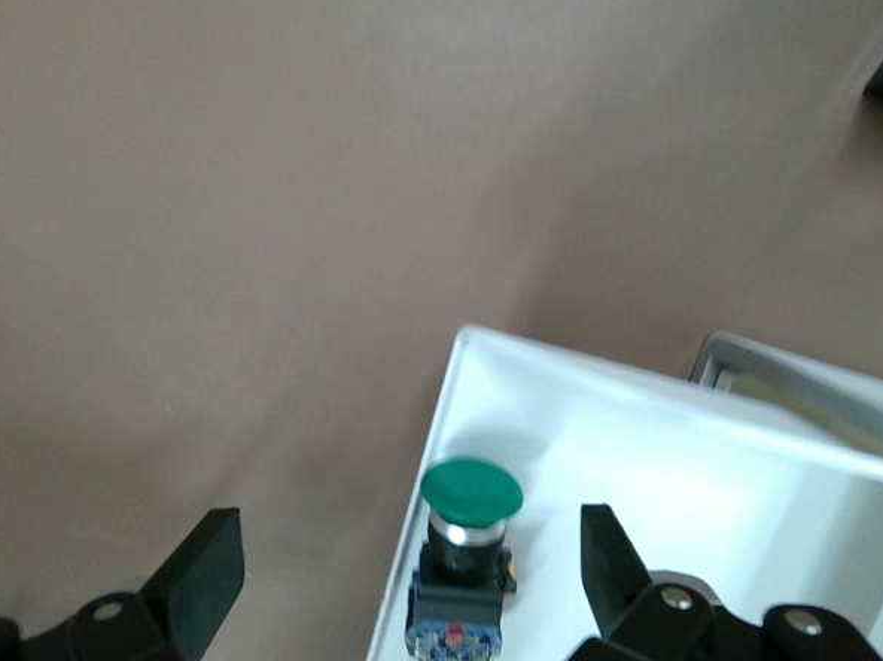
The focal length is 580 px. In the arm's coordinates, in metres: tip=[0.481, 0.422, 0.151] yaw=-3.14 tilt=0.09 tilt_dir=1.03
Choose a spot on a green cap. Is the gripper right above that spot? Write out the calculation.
Green cap: pixel (469, 490)
Spot straight below the gripper: (439, 362)
Error right in the image ~ 0.016 m
Error up in the image ~ -0.018 m
Image right, in the arm's axes = (cos(yaw), sin(yaw)) = (cos(-3.14), sin(-3.14)) = (-1.000, -0.002)
Image up, in the arm's axes = (-sin(yaw), cos(yaw)) = (0.002, -1.000)
Move = error right * image right + error up * image up = 0.016 * (-1.000, -0.002) + (-0.018) * (0.002, -1.000) = (-0.016, 0.018) m
Target = tip + move = (0.481, 0.422) + (-0.016, 0.018) = (0.465, 0.440) m
Length of the move = sqrt((-0.016)**2 + 0.018**2) = 0.024 m
Lined up (within 0.02 m)? 0.024 >= 0.02, so no
